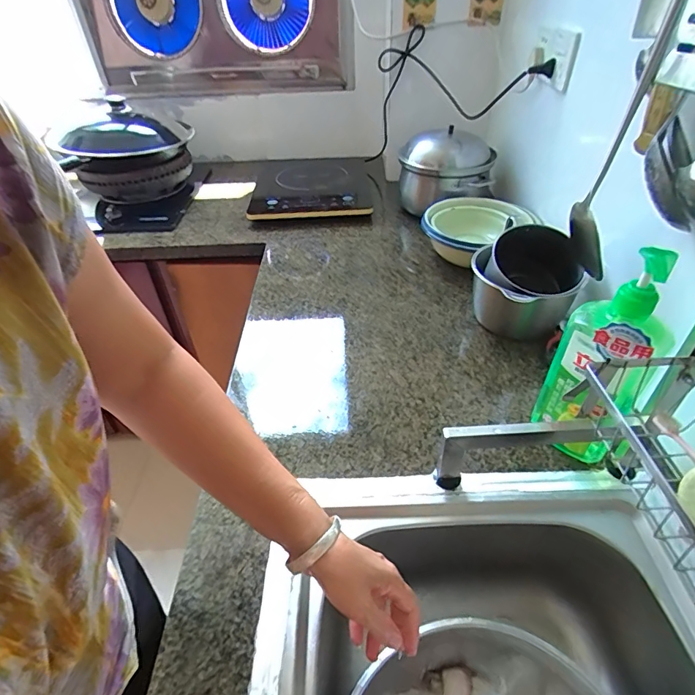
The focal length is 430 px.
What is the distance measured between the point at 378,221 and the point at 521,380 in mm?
641

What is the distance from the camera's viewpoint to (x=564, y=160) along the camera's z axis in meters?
0.948

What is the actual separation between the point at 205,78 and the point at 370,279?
95.6cm

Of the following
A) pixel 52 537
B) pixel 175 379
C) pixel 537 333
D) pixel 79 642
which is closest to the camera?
pixel 52 537

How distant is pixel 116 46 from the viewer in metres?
1.320

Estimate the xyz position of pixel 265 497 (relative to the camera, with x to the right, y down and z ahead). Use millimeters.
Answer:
(-70, 130, 369)

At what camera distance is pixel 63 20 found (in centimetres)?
127.2

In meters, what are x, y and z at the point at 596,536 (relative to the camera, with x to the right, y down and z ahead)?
(0.280, 0.213, 0.482)

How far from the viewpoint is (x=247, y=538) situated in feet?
1.565

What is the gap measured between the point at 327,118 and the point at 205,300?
2.601ft

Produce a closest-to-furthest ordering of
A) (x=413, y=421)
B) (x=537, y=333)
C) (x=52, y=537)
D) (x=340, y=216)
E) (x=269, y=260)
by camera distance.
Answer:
1. (x=52, y=537)
2. (x=413, y=421)
3. (x=537, y=333)
4. (x=269, y=260)
5. (x=340, y=216)

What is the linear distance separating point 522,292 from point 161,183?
1.051 metres

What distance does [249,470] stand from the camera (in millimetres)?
372

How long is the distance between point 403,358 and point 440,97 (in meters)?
1.057

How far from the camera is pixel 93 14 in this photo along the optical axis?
129.5 centimetres

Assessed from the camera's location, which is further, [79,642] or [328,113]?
[328,113]

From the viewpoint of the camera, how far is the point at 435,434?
0.576 meters

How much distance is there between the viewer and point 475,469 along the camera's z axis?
0.535 metres

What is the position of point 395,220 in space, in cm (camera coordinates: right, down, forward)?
(12.4, -32.8, 110.6)

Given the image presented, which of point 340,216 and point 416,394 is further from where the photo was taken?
point 340,216

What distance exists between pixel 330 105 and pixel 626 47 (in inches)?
39.84

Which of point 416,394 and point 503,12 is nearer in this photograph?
point 416,394

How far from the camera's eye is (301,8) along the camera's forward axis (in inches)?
49.58
